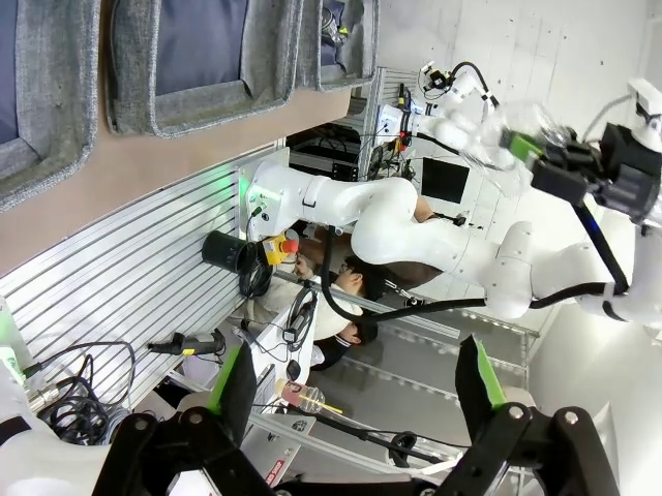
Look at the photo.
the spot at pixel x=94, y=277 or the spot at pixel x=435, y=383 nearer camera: spot at pixel x=94, y=277
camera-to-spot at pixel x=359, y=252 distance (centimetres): 81.4
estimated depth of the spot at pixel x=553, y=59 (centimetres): 260.4
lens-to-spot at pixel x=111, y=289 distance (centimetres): 57.2
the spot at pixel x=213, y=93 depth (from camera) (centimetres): 47.1
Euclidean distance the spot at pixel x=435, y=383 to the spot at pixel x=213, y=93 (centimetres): 363.5
